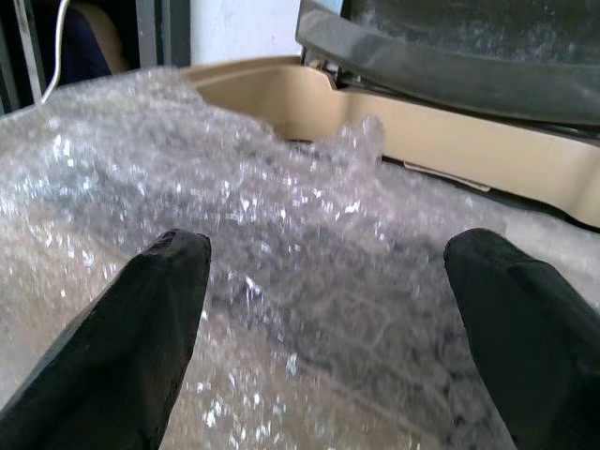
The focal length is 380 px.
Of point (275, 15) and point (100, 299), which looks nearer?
point (100, 299)

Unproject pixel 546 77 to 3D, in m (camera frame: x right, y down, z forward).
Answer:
(0.239, -0.140, 0.373)

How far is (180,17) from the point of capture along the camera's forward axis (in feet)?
2.450

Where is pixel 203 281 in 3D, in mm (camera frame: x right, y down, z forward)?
(-25, 16, 98)

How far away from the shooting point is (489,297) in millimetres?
80

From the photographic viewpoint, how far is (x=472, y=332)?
0.088 meters

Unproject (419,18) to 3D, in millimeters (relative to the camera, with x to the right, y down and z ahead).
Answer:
(132, -226, 425)

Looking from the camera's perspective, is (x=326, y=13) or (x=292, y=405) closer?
(x=292, y=405)

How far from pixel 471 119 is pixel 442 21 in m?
0.111

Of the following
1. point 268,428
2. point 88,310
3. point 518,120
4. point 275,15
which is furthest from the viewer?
point 275,15

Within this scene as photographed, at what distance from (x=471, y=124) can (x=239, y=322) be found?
0.392 metres

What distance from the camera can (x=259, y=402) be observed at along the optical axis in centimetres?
10.8

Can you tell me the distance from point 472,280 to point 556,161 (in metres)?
0.378

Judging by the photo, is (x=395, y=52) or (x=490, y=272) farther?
(x=395, y=52)

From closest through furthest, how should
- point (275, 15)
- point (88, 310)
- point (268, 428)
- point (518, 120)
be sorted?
point (88, 310) < point (268, 428) < point (518, 120) < point (275, 15)

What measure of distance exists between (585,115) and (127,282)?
0.434m

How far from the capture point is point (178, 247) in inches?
3.30

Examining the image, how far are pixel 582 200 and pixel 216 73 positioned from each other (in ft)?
1.252

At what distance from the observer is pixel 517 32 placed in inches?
15.10

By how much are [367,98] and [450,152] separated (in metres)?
0.119

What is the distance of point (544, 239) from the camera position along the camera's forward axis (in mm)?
384

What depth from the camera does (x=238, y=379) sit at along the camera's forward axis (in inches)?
4.38

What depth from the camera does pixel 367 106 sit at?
0.471 metres
